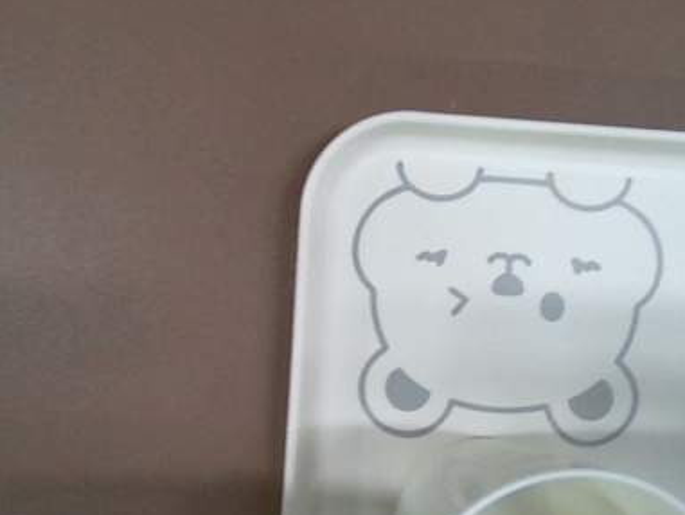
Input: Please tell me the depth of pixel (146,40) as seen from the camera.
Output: 234 mm
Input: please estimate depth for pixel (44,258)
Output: 228 mm
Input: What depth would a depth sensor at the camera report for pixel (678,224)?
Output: 238 mm
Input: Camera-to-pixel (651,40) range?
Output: 245 mm
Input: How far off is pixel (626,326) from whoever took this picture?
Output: 235 mm
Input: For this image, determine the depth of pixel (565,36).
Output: 243 mm
